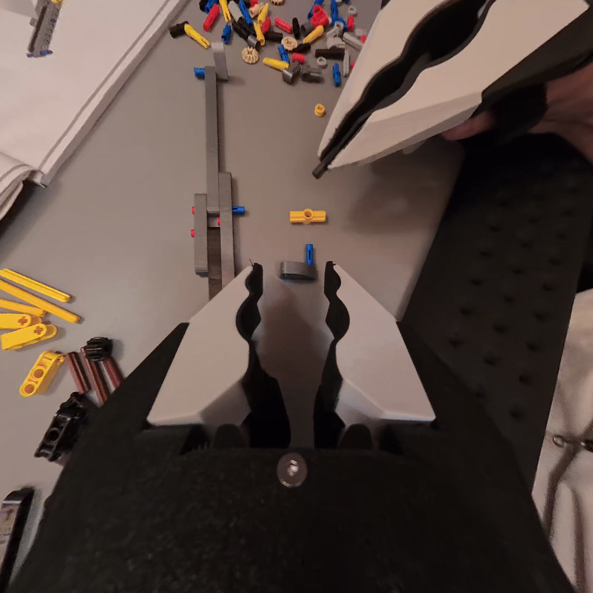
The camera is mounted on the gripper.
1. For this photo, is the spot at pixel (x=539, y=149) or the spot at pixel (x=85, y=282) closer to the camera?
spot at pixel (x=85, y=282)
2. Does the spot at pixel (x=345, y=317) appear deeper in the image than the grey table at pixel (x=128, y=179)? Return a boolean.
False
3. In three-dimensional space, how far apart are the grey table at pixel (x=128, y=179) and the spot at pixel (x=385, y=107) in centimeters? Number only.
16.0
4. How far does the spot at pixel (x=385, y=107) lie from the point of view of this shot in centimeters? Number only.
10.5
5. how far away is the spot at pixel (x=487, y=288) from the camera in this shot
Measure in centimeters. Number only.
15.8
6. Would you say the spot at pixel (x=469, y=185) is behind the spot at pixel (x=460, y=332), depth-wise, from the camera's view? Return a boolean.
True
